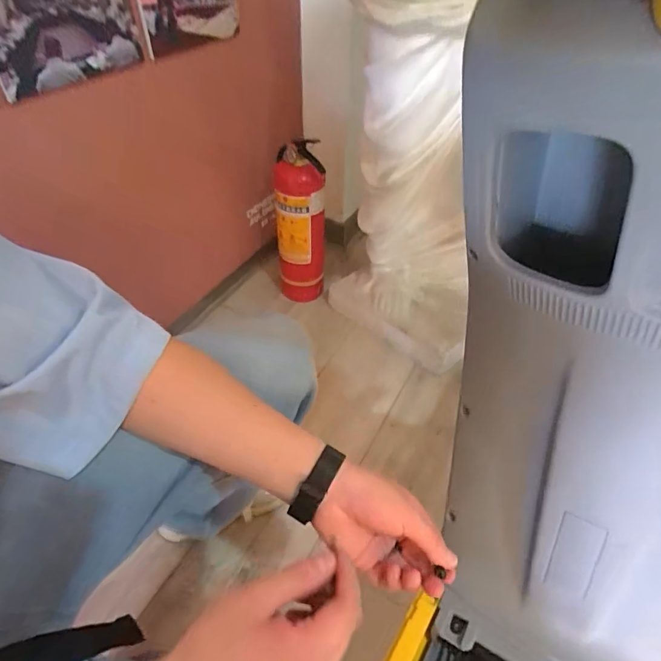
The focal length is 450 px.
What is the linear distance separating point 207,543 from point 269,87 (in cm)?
88.7

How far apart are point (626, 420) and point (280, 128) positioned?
2.927 feet

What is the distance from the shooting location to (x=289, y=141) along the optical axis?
1.02 m

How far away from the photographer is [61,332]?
0.34 m

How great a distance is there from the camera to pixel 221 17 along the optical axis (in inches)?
31.85

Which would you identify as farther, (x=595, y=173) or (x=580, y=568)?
(x=580, y=568)

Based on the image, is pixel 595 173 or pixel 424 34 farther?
pixel 424 34

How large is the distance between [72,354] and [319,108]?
0.86 meters

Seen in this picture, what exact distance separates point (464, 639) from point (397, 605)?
19.8cm

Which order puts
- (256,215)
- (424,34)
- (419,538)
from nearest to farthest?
(419,538) < (424,34) < (256,215)

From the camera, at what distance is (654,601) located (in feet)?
1.49

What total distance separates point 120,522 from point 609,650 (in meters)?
0.52

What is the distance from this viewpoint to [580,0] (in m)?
0.23

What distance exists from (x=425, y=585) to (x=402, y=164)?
76.6cm

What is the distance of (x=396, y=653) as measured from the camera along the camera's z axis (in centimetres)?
53.8

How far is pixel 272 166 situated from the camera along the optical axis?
3.423 feet

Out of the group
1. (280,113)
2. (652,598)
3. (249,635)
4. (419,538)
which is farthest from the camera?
(280,113)

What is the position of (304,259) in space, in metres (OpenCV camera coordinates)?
(-0.067, -0.184, 1.168)

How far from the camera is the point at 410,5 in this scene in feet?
2.17

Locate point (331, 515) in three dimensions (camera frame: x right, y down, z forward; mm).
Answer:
(1, 157, 380)

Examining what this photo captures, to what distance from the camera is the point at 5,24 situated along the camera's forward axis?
56.4 cm

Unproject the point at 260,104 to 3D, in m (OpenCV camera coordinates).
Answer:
(-0.143, -0.461, 0.912)

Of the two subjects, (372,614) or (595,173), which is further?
(372,614)
